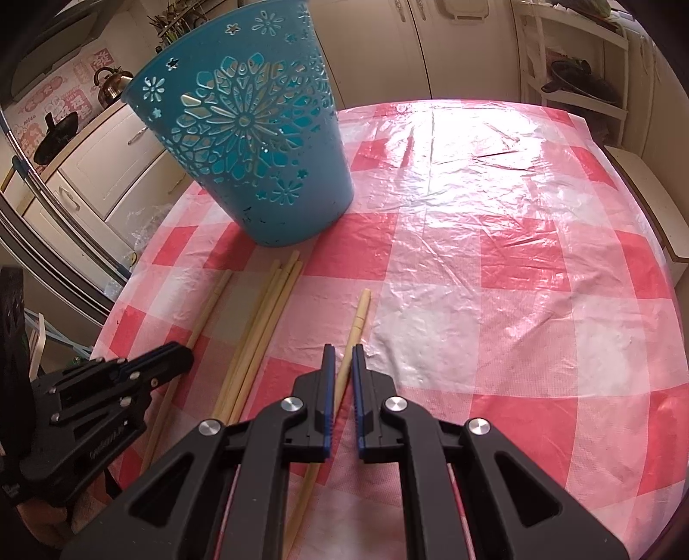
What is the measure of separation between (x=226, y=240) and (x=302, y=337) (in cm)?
13.6

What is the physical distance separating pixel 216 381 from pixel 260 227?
108 mm

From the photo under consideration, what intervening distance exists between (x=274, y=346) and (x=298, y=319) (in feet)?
0.070

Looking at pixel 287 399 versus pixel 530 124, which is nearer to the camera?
pixel 287 399

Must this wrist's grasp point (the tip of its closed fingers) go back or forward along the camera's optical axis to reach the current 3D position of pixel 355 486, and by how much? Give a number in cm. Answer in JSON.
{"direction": "back", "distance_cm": 3.5}

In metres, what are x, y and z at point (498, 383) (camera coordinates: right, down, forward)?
(0.070, 0.043, 0.100)

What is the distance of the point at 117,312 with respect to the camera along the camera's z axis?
0.747ft

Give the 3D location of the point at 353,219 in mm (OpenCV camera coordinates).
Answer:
(6, -50, 187)

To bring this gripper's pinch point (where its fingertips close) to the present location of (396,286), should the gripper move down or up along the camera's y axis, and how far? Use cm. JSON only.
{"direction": "up", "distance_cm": 3.8}

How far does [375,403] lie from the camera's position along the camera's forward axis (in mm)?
83

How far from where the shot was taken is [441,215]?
0.164 metres

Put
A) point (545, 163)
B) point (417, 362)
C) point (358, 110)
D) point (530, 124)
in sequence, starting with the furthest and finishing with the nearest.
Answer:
point (358, 110), point (530, 124), point (545, 163), point (417, 362)

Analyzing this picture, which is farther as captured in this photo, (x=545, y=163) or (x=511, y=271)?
(x=545, y=163)

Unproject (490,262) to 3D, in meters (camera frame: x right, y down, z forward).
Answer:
(0.083, -0.015, 0.134)

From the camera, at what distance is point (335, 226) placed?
0.189 metres

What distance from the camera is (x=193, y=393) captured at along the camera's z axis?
0.147 m

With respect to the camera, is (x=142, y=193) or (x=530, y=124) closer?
(x=530, y=124)

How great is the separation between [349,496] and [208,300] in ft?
0.556

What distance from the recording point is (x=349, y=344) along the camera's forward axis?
13.5cm

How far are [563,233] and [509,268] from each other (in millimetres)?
54

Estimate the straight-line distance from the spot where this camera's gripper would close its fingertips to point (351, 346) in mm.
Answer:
9

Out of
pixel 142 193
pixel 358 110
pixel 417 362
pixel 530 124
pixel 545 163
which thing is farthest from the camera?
pixel 142 193

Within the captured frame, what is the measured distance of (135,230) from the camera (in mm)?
787

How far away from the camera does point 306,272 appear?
0.569ft

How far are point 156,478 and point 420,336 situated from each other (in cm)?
12.3

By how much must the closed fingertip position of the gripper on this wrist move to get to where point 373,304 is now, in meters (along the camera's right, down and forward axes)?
(0.015, -0.028, 0.016)

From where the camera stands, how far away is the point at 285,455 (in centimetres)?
6.4
